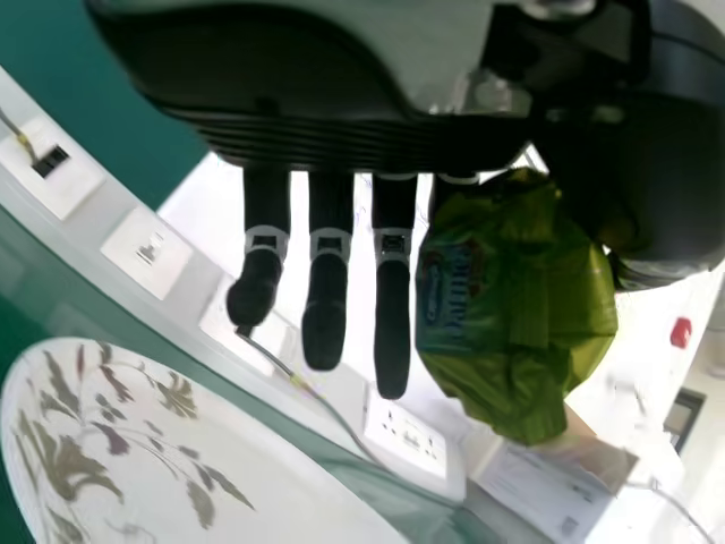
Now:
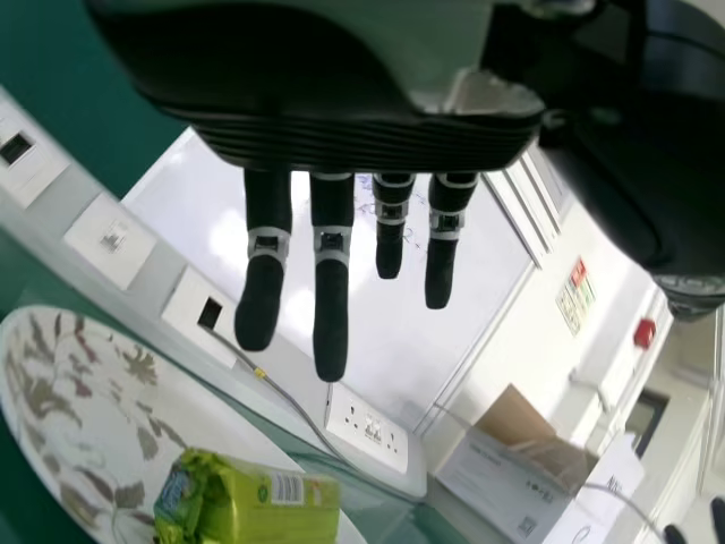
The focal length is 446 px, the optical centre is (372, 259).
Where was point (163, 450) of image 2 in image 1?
[220, 508]
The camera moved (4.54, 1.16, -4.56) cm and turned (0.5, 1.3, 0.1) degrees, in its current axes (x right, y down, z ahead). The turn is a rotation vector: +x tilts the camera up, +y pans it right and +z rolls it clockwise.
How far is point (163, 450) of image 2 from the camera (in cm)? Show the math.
In image 1: (220, 508)
Lens distortion: too large to triangulate
Depth by eye ≈ 23.6 cm
